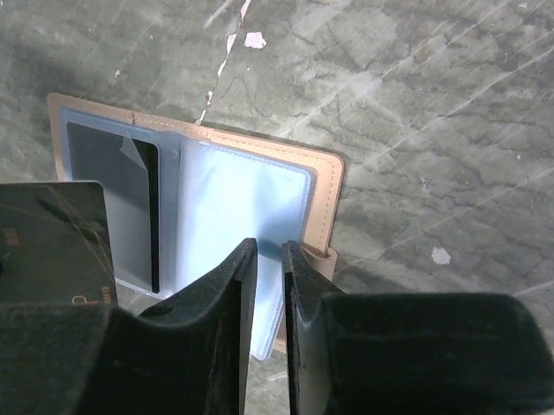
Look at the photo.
Which is more close to camera, point x=464, y=133 or point x=219, y=196?
Answer: point x=464, y=133
Ranking point x=223, y=14 and point x=142, y=227 by distance from the camera, which comes out farther?
Answer: point x=142, y=227
Please compare point x=447, y=61 and point x=329, y=215 and say which is nearer to the camera.
Answer: point x=447, y=61
I'm wondering how far point x=447, y=61 is from point x=465, y=143. (in m)
Answer: approx. 0.028 m
What is the distance between the camera and point x=465, y=143 (m)?
Answer: approx. 0.119 m
